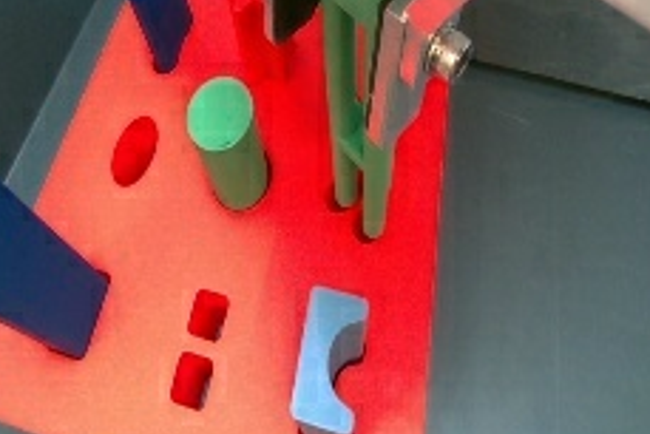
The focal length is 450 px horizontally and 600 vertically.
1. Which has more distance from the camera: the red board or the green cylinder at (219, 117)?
The red board
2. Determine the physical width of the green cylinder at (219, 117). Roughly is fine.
Approximately 3 cm
